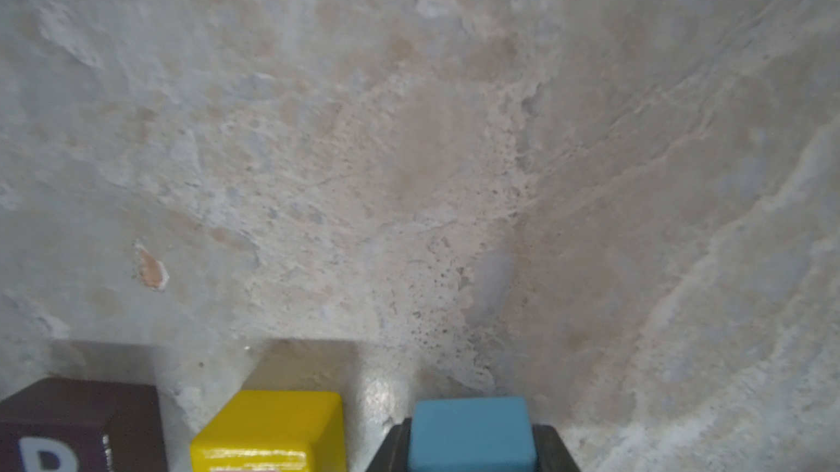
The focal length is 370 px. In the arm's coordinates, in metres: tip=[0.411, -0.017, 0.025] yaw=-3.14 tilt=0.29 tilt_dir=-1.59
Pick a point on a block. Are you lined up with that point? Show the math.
Block: pixel (468, 458)
Going straight down, the gripper lands at: (474, 442)
Error right in the image ≈ -0.001 m
Error up in the image ≈ 0.005 m (measured in the arm's xy plane; from this camera angle, the point appears below the landing spot)
Image right, in the arm's axes = (cos(yaw), sin(yaw)) = (cos(-3.14), sin(-3.14)) = (-1.000, -0.002)
Image up, in the arm's axes = (-sin(yaw), cos(yaw)) = (0.002, -1.000)
Move = error right × image right + error up × image up = -0.001 × (-1.000, -0.002) + 0.005 × (0.002, -1.000) = (0.001, -0.005) m
New position = tip + move = (0.411, -0.017) + (0.001, -0.005) = (0.412, -0.022) m
Distance to move = √(0.001² + (-0.005)²) = 0.005 m
Lined up (within 0.02 m)? 0.005 < 0.02, so yes
